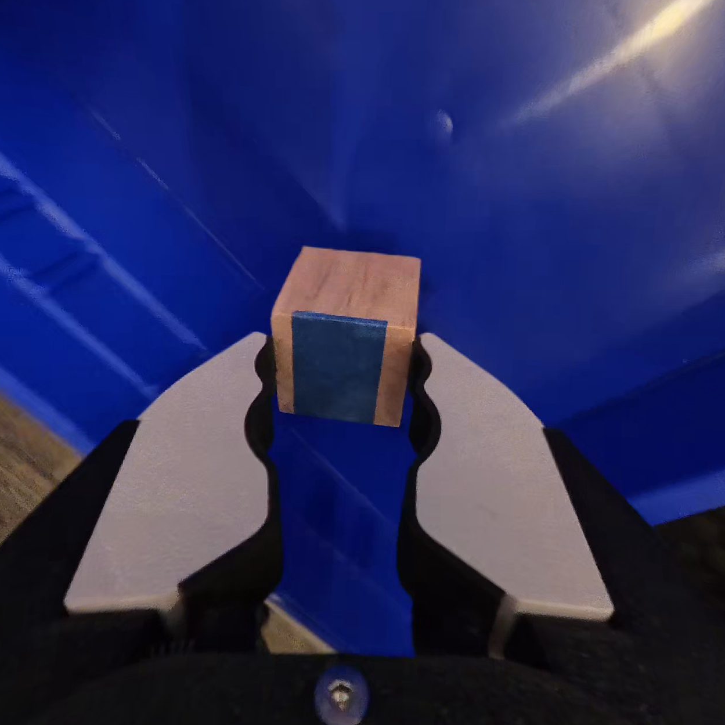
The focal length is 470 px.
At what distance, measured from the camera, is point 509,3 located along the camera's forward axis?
13.6cm

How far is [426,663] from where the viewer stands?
5.2 cm

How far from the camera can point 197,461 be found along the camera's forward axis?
0.08m

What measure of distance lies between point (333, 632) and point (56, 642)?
0.376 feet

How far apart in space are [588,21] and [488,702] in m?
0.17

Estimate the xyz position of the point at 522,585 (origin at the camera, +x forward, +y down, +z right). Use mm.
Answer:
(65, 31, 22)

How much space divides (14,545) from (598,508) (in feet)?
0.29

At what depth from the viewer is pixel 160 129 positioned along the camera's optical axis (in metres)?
0.17

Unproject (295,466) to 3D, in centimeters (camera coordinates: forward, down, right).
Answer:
(17.0, 3.8, -2.5)

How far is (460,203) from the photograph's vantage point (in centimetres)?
16.8

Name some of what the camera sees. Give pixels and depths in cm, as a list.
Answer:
- blue plastic bin [513, 113]: 15.0 cm
- wooden cube [347, 288]: 13.4 cm

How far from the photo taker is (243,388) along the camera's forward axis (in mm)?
101

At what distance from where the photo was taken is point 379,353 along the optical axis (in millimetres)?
127

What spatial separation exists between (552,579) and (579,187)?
0.14 metres

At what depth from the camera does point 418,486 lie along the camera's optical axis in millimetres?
79
